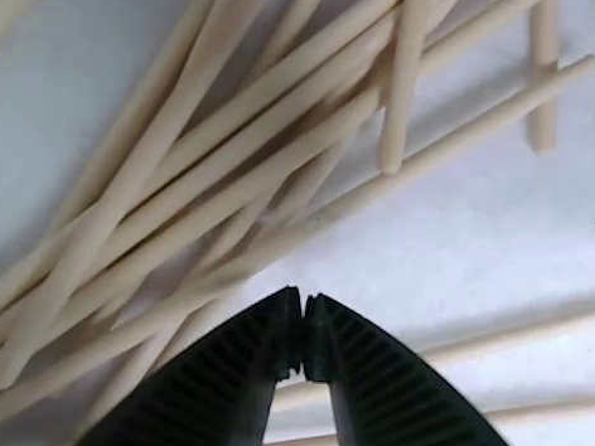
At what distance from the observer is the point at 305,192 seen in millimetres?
136

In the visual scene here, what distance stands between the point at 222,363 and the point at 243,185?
4.4 cm

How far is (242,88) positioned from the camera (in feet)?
0.426

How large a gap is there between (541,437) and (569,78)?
0.100m

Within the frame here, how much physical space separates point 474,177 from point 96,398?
0.109 meters

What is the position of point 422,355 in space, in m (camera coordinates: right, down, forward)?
(0.033, 0.036, 0.149)

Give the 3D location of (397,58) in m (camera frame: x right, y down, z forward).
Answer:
(0.022, -0.037, 0.127)

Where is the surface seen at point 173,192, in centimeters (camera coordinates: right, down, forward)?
(-2.8, -0.7, 13.1)

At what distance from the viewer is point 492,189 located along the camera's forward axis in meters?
0.145

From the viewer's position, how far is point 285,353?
0.119 m

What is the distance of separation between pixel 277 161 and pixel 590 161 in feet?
0.274

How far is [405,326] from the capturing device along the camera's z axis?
0.148m

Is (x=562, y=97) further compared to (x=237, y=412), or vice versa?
(x=562, y=97)

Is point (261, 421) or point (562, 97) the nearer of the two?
point (261, 421)

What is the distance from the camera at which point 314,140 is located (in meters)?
0.132

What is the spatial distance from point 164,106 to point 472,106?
0.074 meters

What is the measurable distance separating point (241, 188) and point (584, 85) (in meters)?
0.092

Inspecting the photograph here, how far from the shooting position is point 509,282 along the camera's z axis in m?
0.149

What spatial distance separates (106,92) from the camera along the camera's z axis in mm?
131

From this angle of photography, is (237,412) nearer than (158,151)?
Yes

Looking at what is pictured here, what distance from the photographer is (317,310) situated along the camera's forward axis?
0.125m
